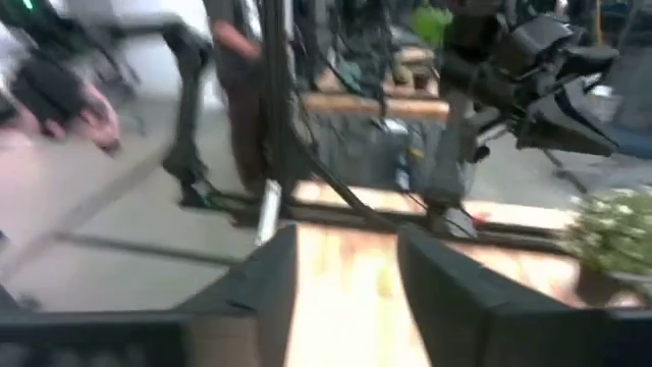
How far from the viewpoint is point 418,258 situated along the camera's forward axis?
0.281ft

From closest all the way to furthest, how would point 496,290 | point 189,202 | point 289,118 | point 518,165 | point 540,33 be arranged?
point 496,290
point 540,33
point 289,118
point 189,202
point 518,165

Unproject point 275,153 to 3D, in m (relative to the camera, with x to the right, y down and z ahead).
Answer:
(-0.109, -0.065, 0.740)

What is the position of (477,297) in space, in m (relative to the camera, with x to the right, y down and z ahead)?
(0.028, 0.021, 0.061)

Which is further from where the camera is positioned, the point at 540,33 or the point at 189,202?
the point at 189,202

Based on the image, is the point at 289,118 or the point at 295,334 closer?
the point at 295,334

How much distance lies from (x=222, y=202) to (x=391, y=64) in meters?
1.549

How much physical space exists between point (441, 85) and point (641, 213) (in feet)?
1.286

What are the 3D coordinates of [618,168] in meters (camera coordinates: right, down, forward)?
(2.847, -0.133, 3.164)

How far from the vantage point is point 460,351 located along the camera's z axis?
0.067m

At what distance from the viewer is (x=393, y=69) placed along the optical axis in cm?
204.6

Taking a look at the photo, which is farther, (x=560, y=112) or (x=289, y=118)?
(x=289, y=118)

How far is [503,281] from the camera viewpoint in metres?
0.066

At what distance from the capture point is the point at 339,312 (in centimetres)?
59.4

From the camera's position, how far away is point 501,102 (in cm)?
34.8

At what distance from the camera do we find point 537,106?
0.320 meters

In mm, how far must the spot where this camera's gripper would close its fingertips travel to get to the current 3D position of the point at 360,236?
694

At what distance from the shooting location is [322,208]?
0.865 metres

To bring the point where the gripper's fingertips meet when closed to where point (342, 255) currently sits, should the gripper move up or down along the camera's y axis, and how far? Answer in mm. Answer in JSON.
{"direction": "down", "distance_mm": 142}

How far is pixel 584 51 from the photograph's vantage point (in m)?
0.331

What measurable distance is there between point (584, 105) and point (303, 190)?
28.13 inches

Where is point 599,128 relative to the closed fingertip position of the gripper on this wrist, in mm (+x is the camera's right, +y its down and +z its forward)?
(245, -68, 195)

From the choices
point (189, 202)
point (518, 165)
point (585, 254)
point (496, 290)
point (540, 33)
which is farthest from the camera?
point (518, 165)

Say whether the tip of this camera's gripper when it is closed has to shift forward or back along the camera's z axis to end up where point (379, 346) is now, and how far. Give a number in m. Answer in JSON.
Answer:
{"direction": "forward", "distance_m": 0.427}

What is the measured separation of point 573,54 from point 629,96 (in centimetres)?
336.2

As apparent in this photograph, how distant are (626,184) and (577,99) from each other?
3585 mm

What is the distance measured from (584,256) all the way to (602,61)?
1.126ft
